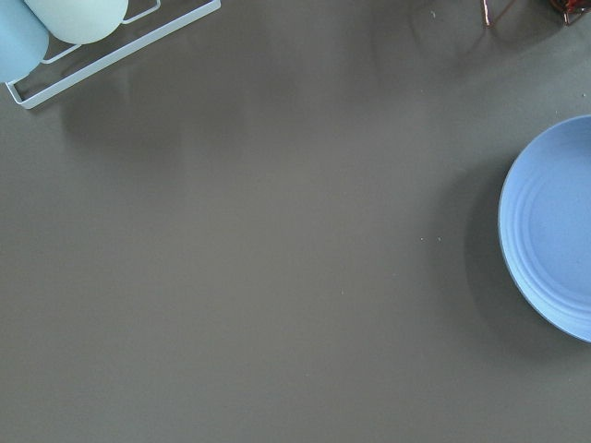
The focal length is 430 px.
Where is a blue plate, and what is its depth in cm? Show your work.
Pixel: (545, 208)
Edge pixels: (544, 132), (544, 317)
Apparent size = 317 - 132 = 185 px
Physical size: about 17.9 cm
Depth = focal length * physical size / apparent size = 430 * 17.9 / 185 = 41.6 cm
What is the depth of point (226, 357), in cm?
41.0
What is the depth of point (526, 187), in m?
0.43
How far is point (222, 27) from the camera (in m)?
0.45
